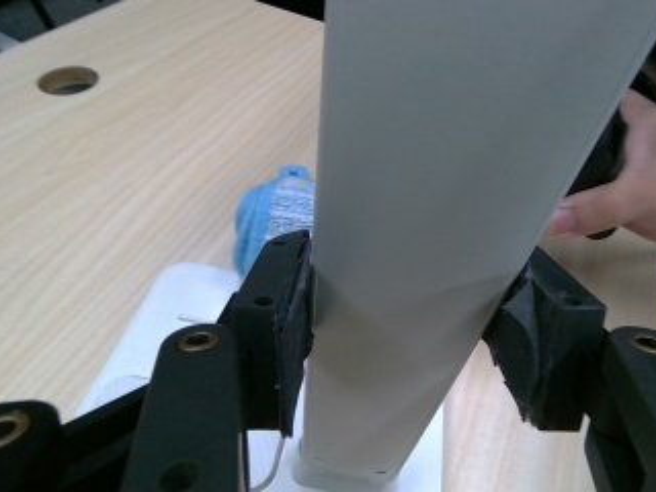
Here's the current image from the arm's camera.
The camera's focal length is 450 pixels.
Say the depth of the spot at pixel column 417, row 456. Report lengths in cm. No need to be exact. It's roughly 22 cm from the lens.
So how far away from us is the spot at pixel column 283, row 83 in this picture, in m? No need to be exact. I'd estimate 0.43 m.
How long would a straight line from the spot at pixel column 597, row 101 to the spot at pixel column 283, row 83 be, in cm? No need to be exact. Around 41 cm.
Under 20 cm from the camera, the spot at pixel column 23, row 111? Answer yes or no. no
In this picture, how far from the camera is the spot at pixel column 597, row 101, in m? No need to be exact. 0.06 m, roughly.
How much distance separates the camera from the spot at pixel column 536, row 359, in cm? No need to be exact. 7 cm from the camera.
